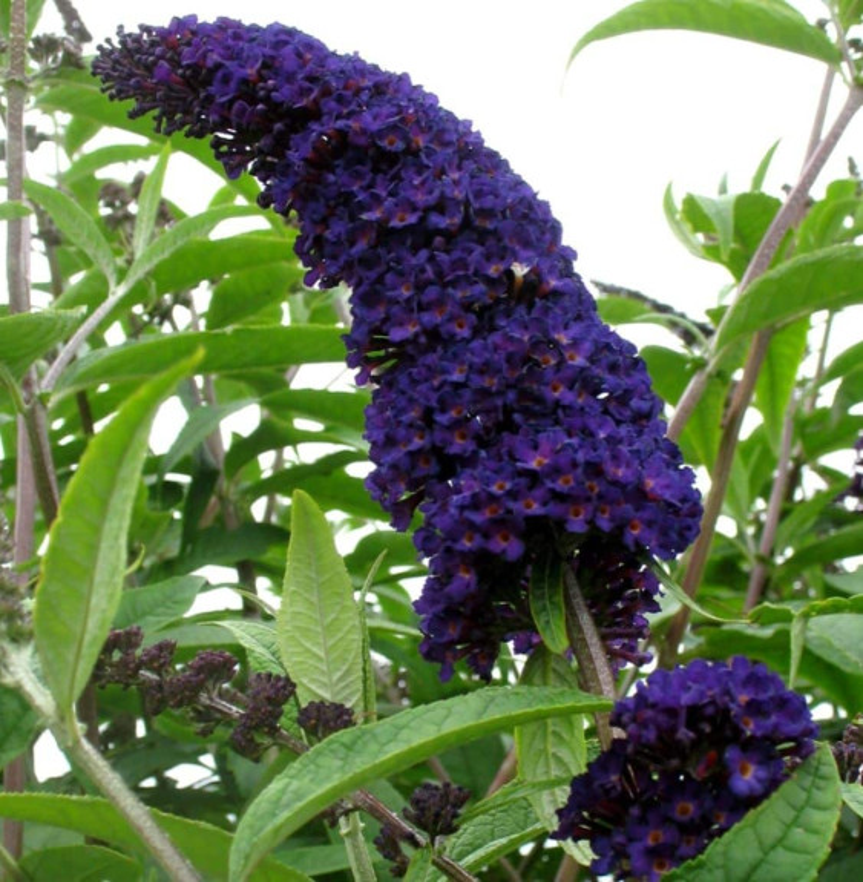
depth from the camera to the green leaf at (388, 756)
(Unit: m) I'd estimate 0.513 meters.
